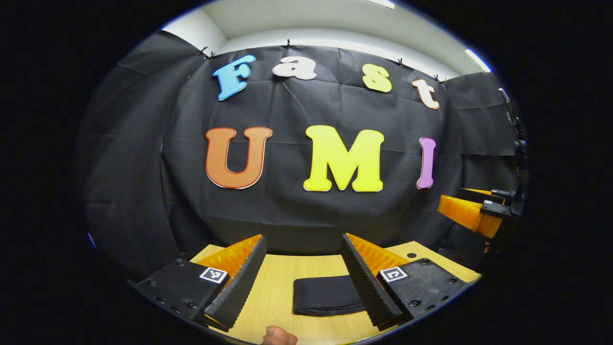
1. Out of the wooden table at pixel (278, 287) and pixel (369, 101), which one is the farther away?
Pixel (369, 101)
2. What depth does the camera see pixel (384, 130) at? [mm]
582 millimeters
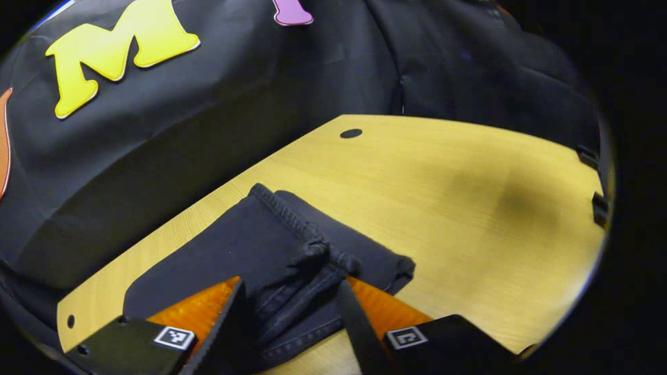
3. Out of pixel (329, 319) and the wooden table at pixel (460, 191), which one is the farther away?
The wooden table at pixel (460, 191)
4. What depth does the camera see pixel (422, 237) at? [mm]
187 millimeters
